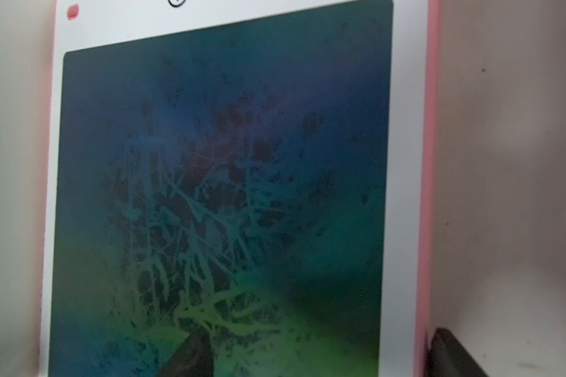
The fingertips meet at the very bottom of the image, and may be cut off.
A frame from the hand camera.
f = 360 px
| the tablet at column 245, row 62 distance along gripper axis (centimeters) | 6 |
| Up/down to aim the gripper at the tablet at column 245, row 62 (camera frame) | up |
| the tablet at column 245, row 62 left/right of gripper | left |
